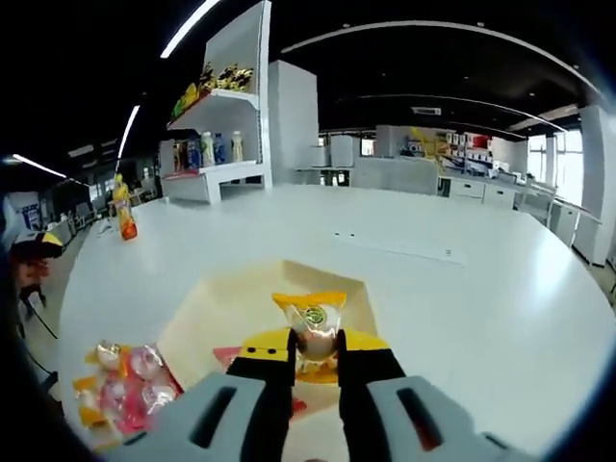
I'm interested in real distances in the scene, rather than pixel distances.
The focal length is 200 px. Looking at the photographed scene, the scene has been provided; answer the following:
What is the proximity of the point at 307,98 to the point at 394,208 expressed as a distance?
3.088 meters

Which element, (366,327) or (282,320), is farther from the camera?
(282,320)

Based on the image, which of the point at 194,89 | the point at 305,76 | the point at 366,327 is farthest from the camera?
the point at 305,76

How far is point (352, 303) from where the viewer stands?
0.665 feet

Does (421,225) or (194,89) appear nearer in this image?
(421,225)

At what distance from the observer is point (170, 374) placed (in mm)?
105

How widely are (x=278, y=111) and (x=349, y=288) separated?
2.758 m

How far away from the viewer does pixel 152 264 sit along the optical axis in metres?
0.317

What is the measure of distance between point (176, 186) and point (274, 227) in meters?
0.893

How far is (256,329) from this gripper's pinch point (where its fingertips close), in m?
0.103

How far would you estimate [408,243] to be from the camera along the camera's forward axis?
366 mm

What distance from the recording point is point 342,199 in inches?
29.47

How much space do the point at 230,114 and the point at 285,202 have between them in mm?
700

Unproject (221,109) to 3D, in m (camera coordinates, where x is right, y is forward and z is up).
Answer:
(-0.516, 0.865, 0.662)

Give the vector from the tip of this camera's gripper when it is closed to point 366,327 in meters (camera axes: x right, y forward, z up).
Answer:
(0.032, 0.034, -0.030)

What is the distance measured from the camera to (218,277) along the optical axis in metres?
0.227

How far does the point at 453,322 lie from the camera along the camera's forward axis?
0.171m

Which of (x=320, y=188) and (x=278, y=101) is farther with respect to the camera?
(x=278, y=101)

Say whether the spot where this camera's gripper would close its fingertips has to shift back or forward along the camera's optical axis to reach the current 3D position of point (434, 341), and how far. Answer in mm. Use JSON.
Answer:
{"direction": "forward", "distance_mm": 27}

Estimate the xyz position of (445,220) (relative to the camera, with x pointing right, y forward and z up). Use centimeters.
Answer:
(35.8, 48.7, 2.9)

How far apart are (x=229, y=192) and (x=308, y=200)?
57.6 centimetres

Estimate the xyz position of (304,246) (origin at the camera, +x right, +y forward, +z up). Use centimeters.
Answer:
(-2.3, 37.6, -2.9)

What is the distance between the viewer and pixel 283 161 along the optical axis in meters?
2.539

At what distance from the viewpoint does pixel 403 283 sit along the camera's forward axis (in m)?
0.253

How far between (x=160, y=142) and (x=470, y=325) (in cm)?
702.6

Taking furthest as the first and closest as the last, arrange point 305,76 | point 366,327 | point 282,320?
point 305,76, point 282,320, point 366,327

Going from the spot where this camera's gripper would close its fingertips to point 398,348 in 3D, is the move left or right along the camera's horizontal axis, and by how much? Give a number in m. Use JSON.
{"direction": "right", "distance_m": 0.065}
